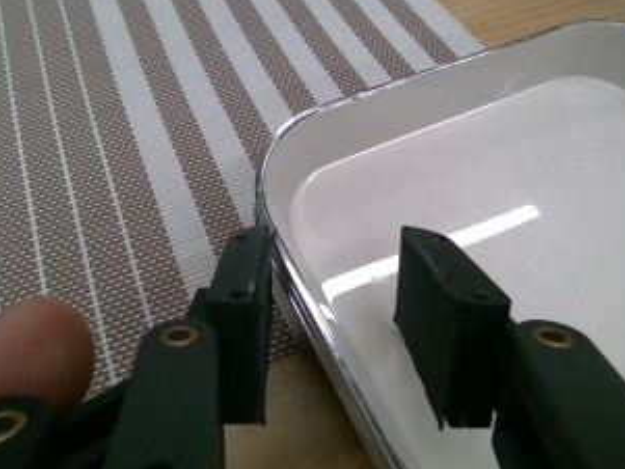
Q1. For this image, is the spot at (x=109, y=337) less than 7.4 centimeters away from the camera? Yes or no?
A1. No.

Q2. Let me know how far beyond the spot at (x=455, y=467) the spot at (x=360, y=117) sits along the viewing direction. Use a full sentence.
A2. Taking the spot at (x=455, y=467) as the reference, the spot at (x=360, y=117) is farther away by 3.4 centimeters.

Q3. What depth would a depth sensor at the camera report for the tray @ (x=530, y=247)? Use a full sentence.
A3. The camera is separated from the tray @ (x=530, y=247) by 13.3 centimeters.

Q4. How much is the distance from the spot at (x=142, y=111) to the tray @ (x=530, y=247)? Use a full sentence.
A4. The real-world distance between the spot at (x=142, y=111) and the tray @ (x=530, y=247) is approximately 13.9 centimeters.

Q5. Give me the depth of the spot at (x=308, y=69). Use a full sentence.
A5. In this image, the depth of the spot at (x=308, y=69) is roughly 18.2 centimeters.

Q6. is the camera less than 8.4 centimeters away from the spot at (x=360, y=13)
Yes or no?
A6. No.

Q7. the depth at the spot at (x=142, y=111)? Use a full sentence.
A7. In camera coordinates, the spot at (x=142, y=111) has a depth of 16.3 centimeters.

Q8. How far into the scene is the spot at (x=551, y=127), counting from the camera? Use a full sentence.
A8. The spot at (x=551, y=127) lies at roughly 16.5 centimeters from the camera.

